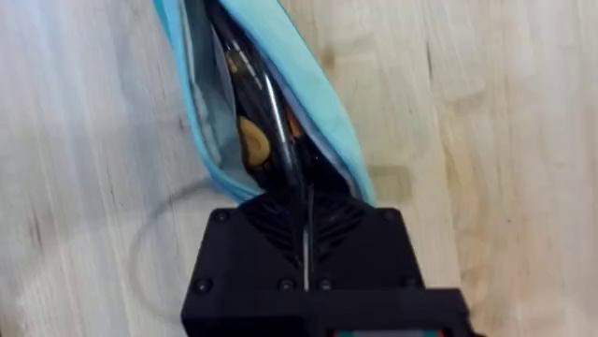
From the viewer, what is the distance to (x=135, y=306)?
0.915 ft

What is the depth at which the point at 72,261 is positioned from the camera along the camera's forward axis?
27.3cm

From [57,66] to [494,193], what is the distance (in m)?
0.372

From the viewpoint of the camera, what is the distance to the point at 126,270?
276 mm

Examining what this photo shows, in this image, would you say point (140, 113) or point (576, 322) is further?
point (576, 322)

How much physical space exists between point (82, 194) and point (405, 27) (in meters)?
0.294

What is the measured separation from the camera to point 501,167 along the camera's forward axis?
0.973 feet

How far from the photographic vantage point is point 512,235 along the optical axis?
30.1cm

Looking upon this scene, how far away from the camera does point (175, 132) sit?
27.3 centimetres

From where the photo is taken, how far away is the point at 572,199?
0.996ft

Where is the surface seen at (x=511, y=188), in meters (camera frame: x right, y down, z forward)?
(0.182, 0.022, 0.298)

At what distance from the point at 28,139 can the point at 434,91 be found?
0.327m

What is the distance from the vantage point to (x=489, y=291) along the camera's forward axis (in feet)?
0.990

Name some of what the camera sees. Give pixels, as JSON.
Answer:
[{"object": "thin dark pen", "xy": [280, 140]}]

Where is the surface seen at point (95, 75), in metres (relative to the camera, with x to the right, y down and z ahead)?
(-0.161, -0.069, 0.265)

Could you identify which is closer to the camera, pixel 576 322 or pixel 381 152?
pixel 381 152

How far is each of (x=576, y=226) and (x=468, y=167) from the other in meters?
0.115
